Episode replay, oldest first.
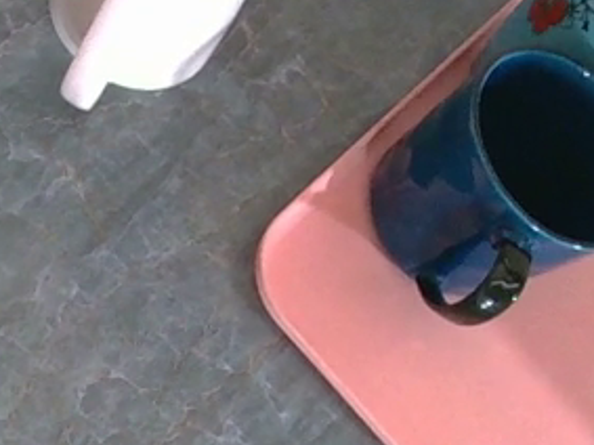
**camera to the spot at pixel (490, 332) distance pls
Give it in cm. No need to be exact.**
41 cm.

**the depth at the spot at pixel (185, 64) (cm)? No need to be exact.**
36 cm.

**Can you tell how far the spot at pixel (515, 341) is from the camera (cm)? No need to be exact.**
42 cm.

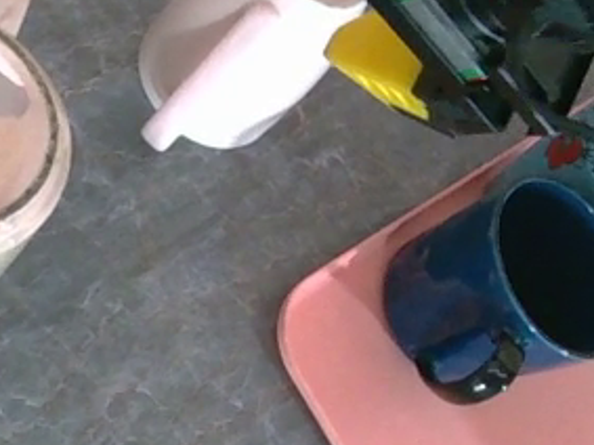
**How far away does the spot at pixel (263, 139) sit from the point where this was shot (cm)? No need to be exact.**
44 cm.

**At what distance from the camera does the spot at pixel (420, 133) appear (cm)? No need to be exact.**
51 cm.

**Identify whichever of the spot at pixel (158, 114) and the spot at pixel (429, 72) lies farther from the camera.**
The spot at pixel (158, 114).

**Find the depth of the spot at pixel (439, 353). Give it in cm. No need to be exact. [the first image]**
39 cm.

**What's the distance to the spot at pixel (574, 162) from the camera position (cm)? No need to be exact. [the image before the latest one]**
39 cm.

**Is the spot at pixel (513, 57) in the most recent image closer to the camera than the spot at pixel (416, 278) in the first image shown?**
Yes.

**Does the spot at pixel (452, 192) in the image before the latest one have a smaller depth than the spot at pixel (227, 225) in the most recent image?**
Yes.

